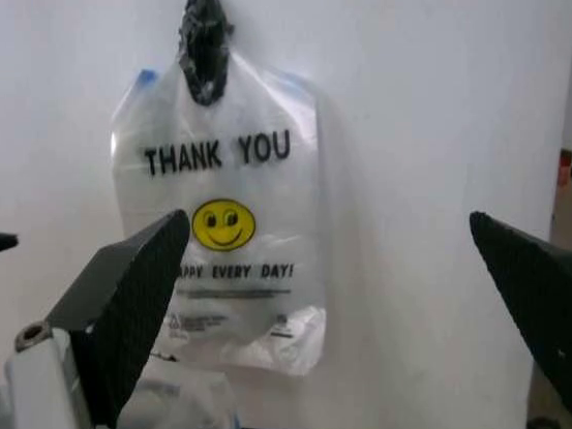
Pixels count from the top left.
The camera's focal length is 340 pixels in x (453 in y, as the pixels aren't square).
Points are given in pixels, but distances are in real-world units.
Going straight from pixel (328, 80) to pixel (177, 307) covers 36.3 centimeters.
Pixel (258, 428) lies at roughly 63.5 centimeters from the camera.
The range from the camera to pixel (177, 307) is 55.6 centimeters.
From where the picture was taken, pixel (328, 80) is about 49.4 centimeters away.
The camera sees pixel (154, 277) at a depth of 9.8 centimeters.
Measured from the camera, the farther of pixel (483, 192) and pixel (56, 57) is pixel (56, 57).
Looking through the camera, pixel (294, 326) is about 50.2 centimeters away.
